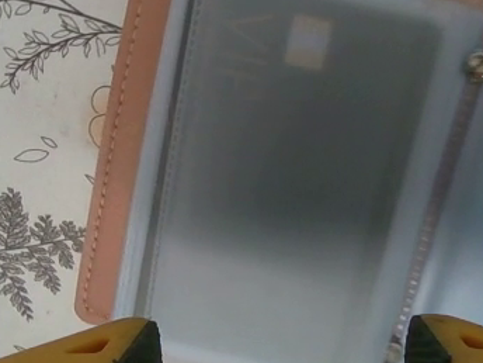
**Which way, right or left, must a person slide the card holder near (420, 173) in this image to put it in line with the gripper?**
left

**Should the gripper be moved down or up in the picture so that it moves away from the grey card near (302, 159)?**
down

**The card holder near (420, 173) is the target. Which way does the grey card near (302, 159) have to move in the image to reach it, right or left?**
right

